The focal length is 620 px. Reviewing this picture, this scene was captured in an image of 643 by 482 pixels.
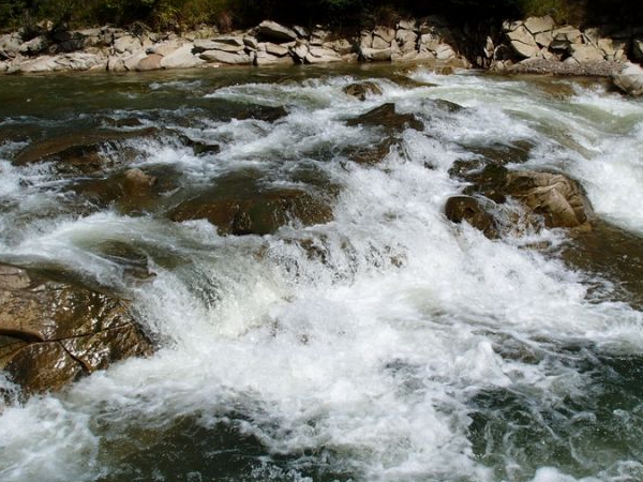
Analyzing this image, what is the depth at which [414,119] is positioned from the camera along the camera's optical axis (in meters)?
11.3

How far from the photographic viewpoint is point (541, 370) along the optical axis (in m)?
5.98

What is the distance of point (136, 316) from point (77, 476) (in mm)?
1848

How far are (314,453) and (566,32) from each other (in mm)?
18003

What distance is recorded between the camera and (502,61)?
1957 centimetres

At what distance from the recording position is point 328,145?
10.9 meters

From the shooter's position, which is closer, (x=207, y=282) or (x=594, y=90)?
(x=207, y=282)

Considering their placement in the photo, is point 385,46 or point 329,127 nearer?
point 329,127

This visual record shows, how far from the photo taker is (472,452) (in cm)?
504

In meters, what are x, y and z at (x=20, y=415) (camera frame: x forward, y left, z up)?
(5.62, 2.61, -1.52)

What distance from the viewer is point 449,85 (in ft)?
52.9

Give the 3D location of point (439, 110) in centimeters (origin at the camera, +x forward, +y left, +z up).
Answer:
(1213, -233, 256)

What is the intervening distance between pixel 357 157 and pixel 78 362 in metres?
5.45

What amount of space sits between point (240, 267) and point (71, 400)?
7.58ft

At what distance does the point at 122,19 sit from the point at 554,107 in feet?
55.4

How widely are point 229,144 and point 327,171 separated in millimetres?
2429

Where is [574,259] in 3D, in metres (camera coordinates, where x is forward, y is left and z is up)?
(7.97, -3.32, -0.25)

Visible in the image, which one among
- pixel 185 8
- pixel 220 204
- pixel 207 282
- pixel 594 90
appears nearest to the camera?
pixel 207 282

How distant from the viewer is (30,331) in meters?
6.00

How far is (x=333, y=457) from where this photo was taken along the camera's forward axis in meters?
5.06

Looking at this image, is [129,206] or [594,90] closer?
[129,206]

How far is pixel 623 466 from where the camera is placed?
187 inches

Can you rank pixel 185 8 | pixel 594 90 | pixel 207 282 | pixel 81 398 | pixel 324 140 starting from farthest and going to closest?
1. pixel 185 8
2. pixel 594 90
3. pixel 324 140
4. pixel 207 282
5. pixel 81 398
